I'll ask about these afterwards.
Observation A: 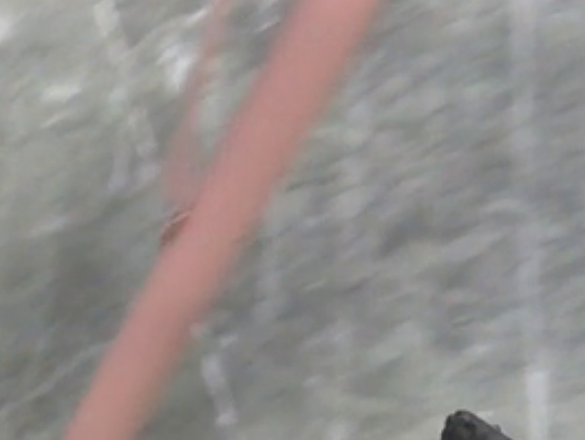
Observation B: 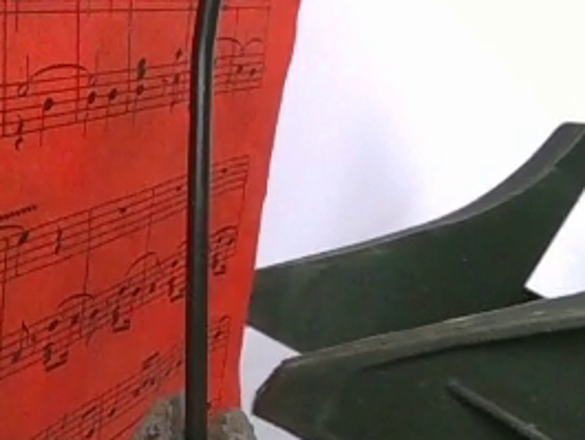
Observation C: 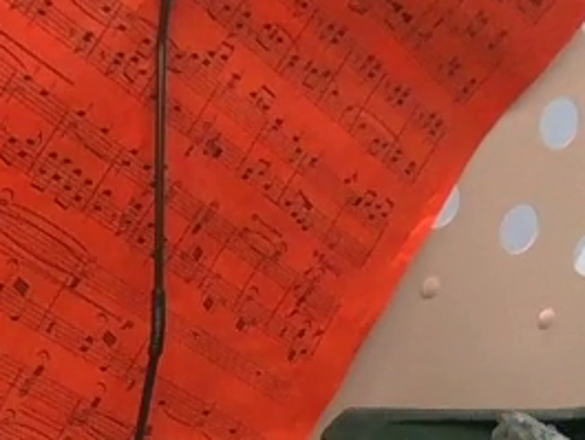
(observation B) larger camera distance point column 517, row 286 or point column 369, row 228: point column 369, row 228
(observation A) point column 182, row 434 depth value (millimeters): 283
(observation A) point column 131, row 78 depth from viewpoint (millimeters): 319
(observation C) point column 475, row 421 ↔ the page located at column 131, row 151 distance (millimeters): 131
